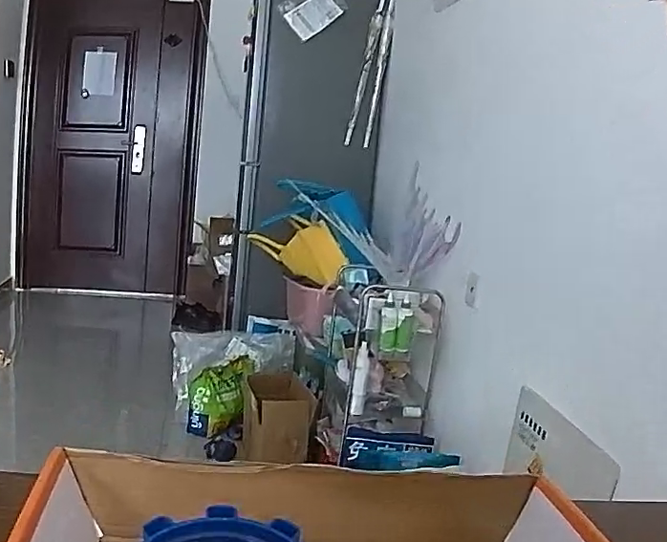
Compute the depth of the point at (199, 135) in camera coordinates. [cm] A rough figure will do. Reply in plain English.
The distance between the lens and the point at (199, 135) is 451 cm.
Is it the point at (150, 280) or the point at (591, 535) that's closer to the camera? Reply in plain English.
Comparing the point at (150, 280) and the point at (591, 535), the smaller distance from the camera belongs to the point at (591, 535).
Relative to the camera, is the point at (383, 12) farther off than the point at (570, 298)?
Yes.
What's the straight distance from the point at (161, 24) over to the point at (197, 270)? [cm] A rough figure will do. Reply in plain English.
distance from the point at (161, 24) to the point at (197, 270) is roughly 163 cm
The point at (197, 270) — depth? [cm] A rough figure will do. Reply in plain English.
From the lens, the point at (197, 270) is about 432 cm away.
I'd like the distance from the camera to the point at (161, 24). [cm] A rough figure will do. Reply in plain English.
The point at (161, 24) is at a depth of 434 cm.
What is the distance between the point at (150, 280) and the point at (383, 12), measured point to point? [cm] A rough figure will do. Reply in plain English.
The vector from the point at (150, 280) to the point at (383, 12) has a length of 252 cm.
